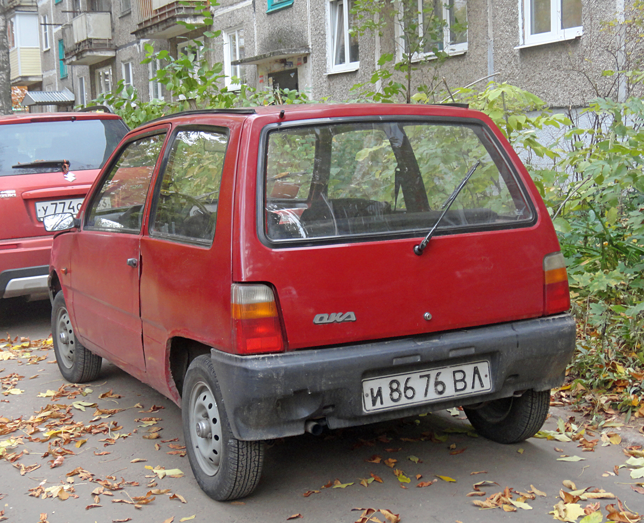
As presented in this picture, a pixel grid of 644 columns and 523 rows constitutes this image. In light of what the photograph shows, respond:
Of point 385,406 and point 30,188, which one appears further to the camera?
point 30,188

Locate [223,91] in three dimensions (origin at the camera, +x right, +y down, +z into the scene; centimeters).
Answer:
(-123, -212, 930)

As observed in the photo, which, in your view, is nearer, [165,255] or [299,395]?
[299,395]

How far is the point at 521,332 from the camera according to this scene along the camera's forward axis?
3381mm

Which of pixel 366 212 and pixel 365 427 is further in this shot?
pixel 365 427

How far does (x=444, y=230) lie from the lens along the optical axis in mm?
3365

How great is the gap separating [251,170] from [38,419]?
2.56 m

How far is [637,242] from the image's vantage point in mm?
5539

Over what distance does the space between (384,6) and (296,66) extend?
559 centimetres

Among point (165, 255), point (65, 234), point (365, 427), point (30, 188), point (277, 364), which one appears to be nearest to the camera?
point (277, 364)

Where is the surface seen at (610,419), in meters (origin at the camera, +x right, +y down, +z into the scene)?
(1.65, 0.91, 4.27)

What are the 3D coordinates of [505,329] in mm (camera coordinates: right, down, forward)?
(833, 309, 3387)

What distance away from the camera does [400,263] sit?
3.22m

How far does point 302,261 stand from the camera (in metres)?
3.07

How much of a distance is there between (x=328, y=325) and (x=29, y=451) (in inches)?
86.4

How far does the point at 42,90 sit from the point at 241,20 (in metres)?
26.8

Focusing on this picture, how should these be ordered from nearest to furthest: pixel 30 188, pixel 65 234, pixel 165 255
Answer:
pixel 165 255
pixel 65 234
pixel 30 188

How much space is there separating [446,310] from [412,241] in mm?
342

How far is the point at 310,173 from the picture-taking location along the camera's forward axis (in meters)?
3.29

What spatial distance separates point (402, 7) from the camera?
14.1 metres

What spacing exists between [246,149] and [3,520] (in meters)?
1.99

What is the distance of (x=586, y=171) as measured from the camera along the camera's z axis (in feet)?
17.1

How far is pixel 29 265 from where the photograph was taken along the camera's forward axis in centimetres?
683
